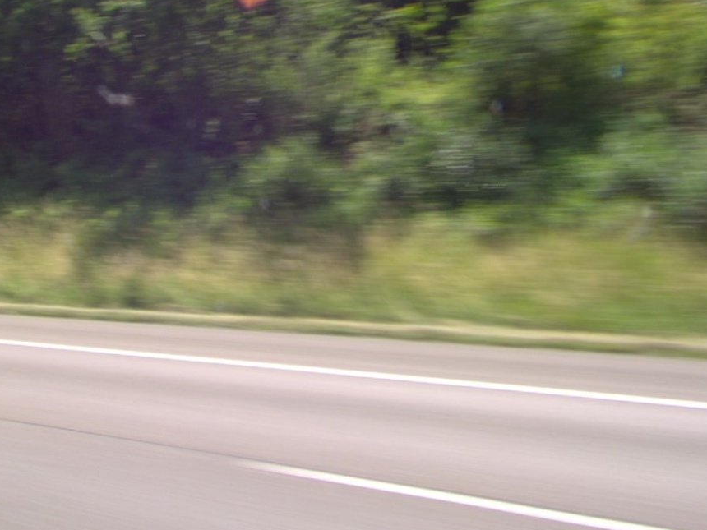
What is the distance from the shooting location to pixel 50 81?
26881 millimetres

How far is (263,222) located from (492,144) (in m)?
5.48

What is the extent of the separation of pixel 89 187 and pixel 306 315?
11.7m

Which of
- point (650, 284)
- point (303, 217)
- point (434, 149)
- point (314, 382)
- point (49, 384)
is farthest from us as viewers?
point (434, 149)

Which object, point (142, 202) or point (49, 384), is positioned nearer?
point (49, 384)

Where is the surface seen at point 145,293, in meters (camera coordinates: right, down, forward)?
(-4.53, 0.62, 17.20)

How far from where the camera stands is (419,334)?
12714 millimetres

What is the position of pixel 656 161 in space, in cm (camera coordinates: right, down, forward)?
(575, -197, 1716)

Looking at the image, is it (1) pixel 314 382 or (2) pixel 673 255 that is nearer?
(1) pixel 314 382

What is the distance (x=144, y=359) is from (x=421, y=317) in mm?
6272

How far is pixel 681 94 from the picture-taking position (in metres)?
20.7

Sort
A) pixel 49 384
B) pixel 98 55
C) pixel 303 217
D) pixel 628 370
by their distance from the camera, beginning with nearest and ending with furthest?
pixel 49 384, pixel 628 370, pixel 303 217, pixel 98 55

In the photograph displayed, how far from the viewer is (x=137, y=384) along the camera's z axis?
26.8ft

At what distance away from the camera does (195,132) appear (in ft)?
82.2

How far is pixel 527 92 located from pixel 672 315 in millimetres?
9486

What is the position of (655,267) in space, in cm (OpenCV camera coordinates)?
(506, 1, 1525)

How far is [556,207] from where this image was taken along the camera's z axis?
1822 centimetres

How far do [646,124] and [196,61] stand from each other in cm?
1193

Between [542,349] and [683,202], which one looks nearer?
[542,349]

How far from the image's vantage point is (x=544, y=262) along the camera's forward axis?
53.1 ft

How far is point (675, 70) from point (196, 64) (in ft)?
41.1

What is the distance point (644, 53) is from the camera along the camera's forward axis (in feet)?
81.0

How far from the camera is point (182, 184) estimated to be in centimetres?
2258
